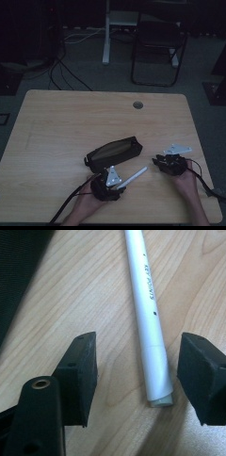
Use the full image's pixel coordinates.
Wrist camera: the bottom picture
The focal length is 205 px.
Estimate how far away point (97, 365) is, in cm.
11.2
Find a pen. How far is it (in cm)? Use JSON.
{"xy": [150, 324], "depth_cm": 11.2}
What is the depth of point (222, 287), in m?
0.135
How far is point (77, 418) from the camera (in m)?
0.069
